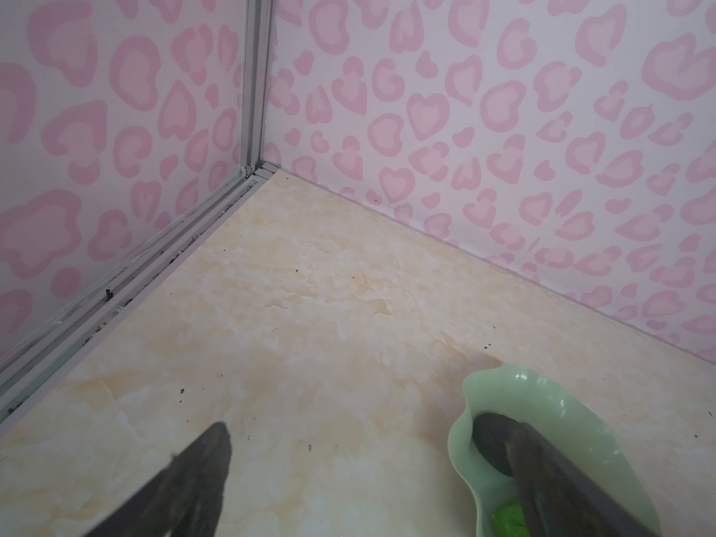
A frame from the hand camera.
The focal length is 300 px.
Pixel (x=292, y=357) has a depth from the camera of 14.0 inches.
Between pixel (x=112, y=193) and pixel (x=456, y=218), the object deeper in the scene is pixel (x=456, y=218).
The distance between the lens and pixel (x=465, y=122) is 20.0 inches.
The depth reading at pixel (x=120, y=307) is 14.0 inches.
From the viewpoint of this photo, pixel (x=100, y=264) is 15.4 inches away.
